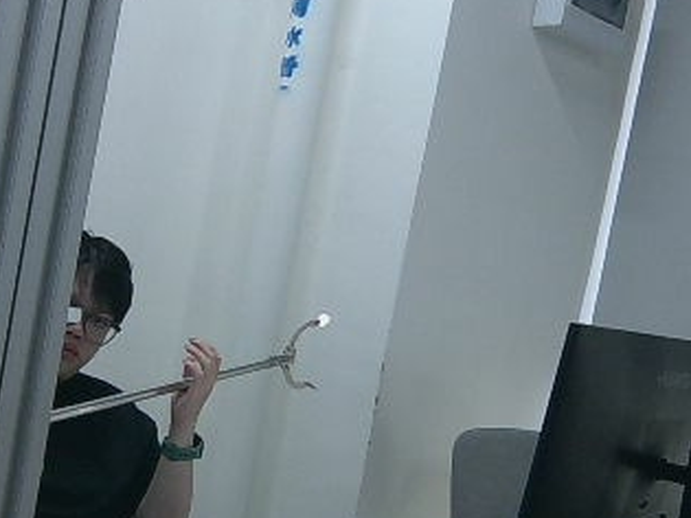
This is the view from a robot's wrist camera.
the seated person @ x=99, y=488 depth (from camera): 5.4 feet.
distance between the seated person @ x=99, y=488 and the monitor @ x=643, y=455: 2.9 feet.
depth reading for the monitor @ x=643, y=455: 4.0 feet.
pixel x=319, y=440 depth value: 8.4 feet.
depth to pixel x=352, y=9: 9.1 feet.
